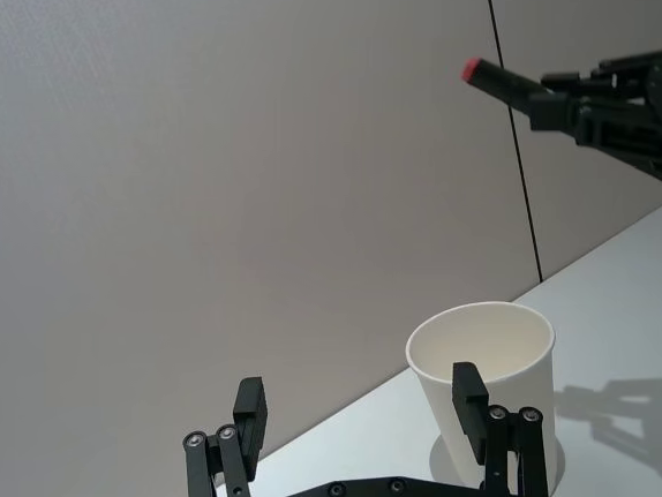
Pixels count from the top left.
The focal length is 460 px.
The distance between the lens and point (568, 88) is two hundred twenty-seven millimetres.
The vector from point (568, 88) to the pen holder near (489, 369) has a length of one hundred ninety-two millimetres.
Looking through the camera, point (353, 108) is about three hundred ninety millimetres away.
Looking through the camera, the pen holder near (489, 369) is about three hundred nineteen millimetres away.
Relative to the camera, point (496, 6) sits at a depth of four hundred thirty-five millimetres.
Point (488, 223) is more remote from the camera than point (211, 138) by one hundred forty millimetres.
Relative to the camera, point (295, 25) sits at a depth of three hundred fifty-five millimetres.
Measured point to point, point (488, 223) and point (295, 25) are two hundred seventy-seven millimetres apart.
